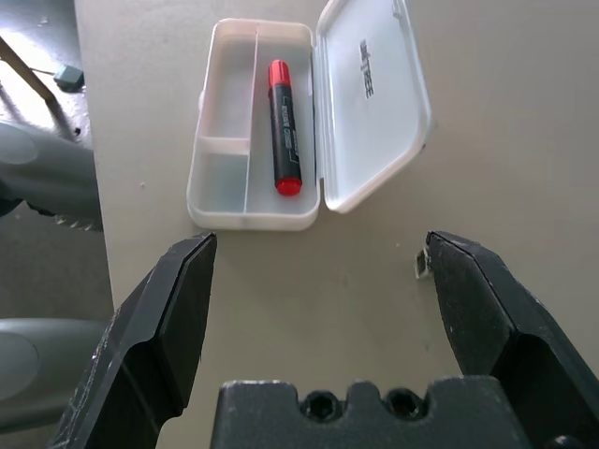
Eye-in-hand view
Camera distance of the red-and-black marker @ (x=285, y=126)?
27 centimeters
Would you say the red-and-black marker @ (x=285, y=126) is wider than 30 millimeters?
no
